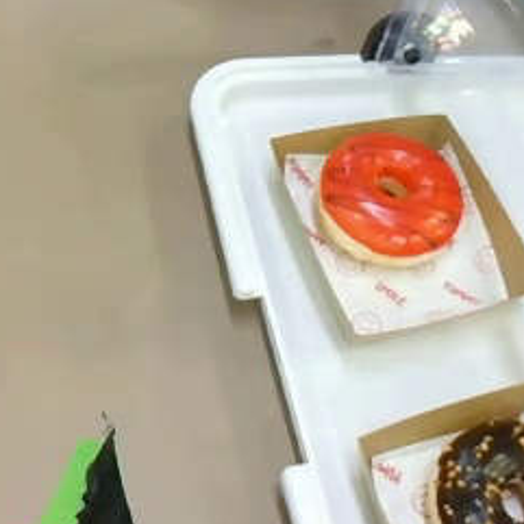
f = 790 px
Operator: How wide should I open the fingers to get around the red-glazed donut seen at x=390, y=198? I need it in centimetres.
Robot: Around 8.7 centimetres, I'd say.
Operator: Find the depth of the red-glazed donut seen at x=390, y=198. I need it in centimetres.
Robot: Somewhere near 47.0 centimetres.
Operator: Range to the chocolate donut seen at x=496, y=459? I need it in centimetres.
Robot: Roughly 39.0 centimetres from the viewpoint.
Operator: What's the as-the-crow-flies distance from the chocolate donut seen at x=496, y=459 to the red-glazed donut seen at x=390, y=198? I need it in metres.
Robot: Straight line: 0.167 metres.
